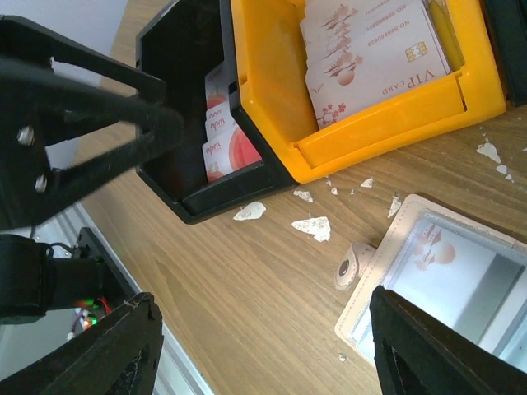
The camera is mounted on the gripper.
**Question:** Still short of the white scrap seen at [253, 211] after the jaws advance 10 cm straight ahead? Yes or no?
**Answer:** Yes

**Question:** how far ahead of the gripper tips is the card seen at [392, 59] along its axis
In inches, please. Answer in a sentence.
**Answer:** Depth-wise, along the approach, the card seen at [392, 59] lies in front of the fingers by 6.1 in.

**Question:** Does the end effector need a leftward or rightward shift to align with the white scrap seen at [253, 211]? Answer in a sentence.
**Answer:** The side of the gripper that the white scrap seen at [253, 211] is on is the left.

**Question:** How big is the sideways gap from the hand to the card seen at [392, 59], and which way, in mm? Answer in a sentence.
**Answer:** Compared with the fingertips, the card seen at [392, 59] sits off to the side by 82 mm to the right.

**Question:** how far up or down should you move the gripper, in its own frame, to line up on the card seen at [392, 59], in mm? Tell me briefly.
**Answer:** Move 61 mm up.

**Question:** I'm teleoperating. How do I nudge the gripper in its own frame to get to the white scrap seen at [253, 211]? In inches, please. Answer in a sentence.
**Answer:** It's 0.4 in to the left, 2.5 in down and 6.9 in forward.

